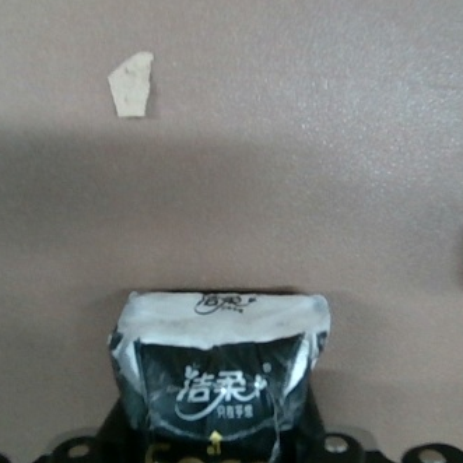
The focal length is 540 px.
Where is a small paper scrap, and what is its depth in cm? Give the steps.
Pixel: (129, 81)
Edge pixels: (124, 117), (132, 56)
Size in pixels = sqrt((132 - 124)**2 + (117 - 56)**2) = 62 px
True size ~ 1.6 cm
Depth = focal length * true size / size in pixels = 540 * 1.6 / 62 = 13.9 cm
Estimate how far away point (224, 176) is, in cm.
15.0
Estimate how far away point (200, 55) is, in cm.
14.6
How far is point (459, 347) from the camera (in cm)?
15.8
